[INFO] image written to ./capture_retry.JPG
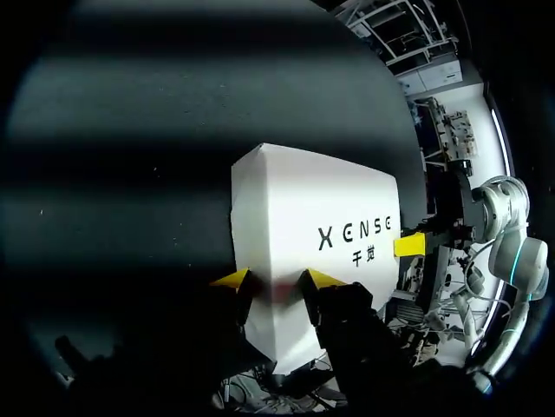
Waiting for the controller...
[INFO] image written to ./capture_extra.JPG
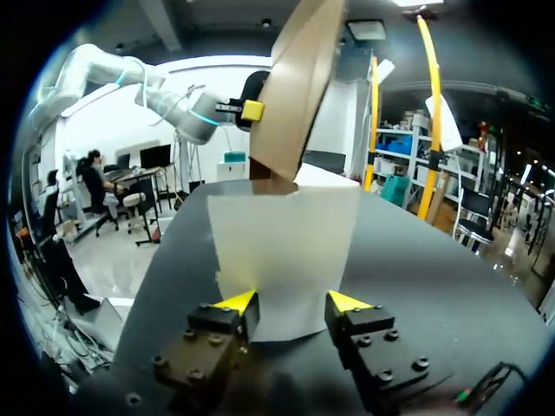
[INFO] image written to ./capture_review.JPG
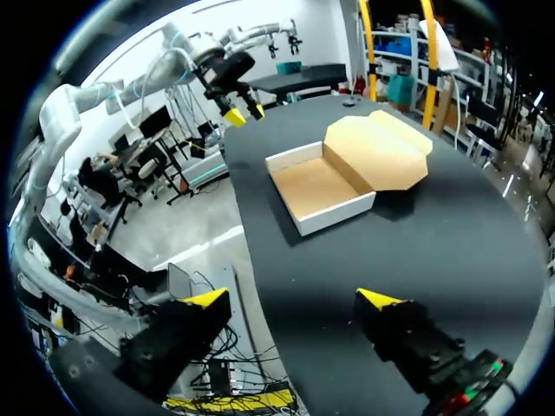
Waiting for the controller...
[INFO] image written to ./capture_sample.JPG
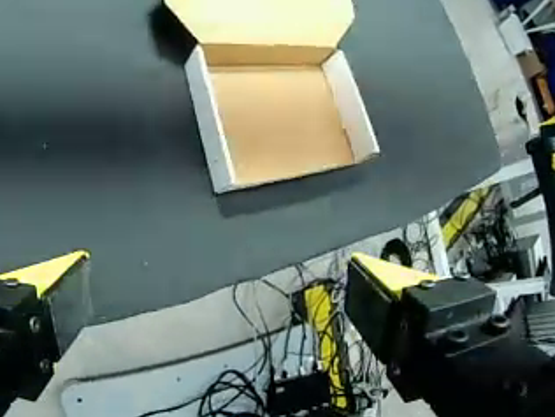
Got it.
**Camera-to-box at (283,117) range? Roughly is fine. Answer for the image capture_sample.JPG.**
41 cm

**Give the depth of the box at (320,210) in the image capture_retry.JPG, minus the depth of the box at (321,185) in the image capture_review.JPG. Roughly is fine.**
-25 cm

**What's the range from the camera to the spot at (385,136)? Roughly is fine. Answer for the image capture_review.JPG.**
32 cm

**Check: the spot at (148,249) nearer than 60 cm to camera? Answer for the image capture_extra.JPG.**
no

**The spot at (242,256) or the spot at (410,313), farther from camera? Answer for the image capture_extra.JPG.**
the spot at (410,313)

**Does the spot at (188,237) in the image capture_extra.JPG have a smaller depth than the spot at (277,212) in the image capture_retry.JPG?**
no

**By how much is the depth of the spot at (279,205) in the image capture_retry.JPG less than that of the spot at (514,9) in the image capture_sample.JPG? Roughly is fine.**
316 cm

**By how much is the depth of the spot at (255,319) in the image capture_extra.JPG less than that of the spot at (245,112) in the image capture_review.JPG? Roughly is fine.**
242 cm

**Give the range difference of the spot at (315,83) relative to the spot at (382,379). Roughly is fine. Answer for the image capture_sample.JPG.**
-101 cm

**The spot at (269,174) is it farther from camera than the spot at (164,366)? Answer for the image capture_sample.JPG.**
no

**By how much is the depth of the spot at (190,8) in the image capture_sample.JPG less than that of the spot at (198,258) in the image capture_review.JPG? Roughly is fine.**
94 cm

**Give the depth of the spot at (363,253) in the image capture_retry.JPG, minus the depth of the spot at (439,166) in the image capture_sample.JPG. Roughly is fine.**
-43 cm

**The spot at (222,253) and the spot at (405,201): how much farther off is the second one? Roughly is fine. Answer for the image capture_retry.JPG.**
21 cm

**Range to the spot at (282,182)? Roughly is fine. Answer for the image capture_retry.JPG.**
10 cm

